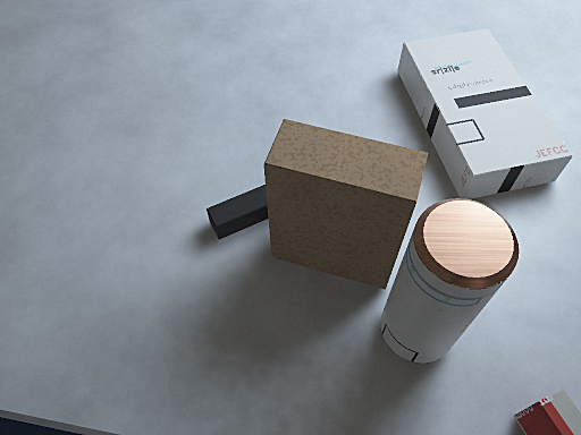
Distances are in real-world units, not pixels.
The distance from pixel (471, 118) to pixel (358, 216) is 7 in.
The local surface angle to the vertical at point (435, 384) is 90 degrees.
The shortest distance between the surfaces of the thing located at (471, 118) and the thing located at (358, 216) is 3 in.
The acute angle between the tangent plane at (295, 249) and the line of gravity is 0 degrees.
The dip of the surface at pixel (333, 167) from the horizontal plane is 0 degrees.
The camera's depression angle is 58 degrees.
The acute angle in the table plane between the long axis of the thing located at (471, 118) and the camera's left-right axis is 77 degrees.
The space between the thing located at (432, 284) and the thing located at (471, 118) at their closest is 4 in.
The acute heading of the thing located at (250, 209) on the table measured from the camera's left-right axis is 27 degrees.
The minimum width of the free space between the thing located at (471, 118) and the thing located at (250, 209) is 5 in.
